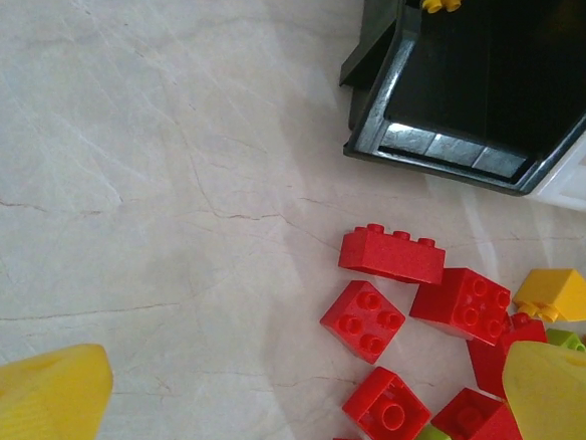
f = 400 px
An arrow drawn on the photo from the yellow studded plastic brick located at (553, 294) to the small red studded plastic brick located at (363, 319) points which way horizontally, left or right? -> Left.
Were the yellow studded plastic brick located at (553, 294) swapped with the small red studded plastic brick located at (363, 319), would the yellow studded plastic brick located at (553, 294) move toward the right side of the frame? -> No.
